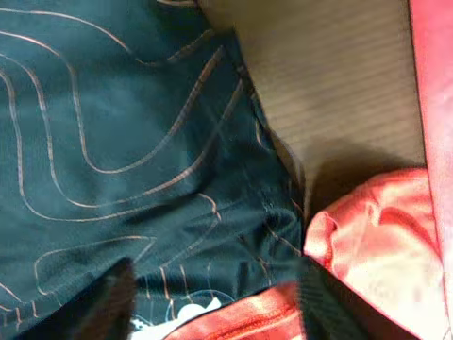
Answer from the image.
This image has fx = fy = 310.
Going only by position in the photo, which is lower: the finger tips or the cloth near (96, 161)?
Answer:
the finger tips
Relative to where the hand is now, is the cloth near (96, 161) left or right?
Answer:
left
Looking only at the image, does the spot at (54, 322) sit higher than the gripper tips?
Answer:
no
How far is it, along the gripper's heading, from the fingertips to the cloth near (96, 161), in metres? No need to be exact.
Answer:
0.07
